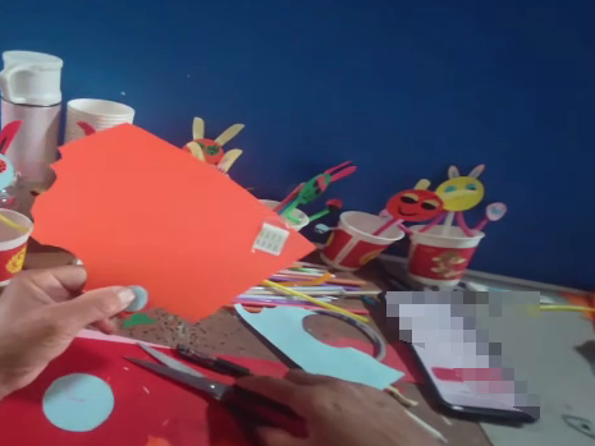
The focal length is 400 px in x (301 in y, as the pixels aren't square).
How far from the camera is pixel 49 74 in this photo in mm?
345

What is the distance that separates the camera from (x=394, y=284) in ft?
1.96

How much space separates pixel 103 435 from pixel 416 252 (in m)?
0.45

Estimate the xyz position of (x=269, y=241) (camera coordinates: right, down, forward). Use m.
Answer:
(-0.019, 0.016, 0.274)

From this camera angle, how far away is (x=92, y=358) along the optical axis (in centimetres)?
30.3

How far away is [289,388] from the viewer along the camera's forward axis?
296mm

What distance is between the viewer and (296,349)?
1.355 ft

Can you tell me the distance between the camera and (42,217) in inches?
8.90

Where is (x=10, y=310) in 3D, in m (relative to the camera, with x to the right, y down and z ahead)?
(-0.147, 0.064, 0.177)

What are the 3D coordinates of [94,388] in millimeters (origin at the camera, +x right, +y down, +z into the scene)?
(-150, 173, 281)

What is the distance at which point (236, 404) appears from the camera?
316 mm

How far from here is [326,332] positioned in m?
0.45

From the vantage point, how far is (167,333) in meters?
0.37

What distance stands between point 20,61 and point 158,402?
0.42 m
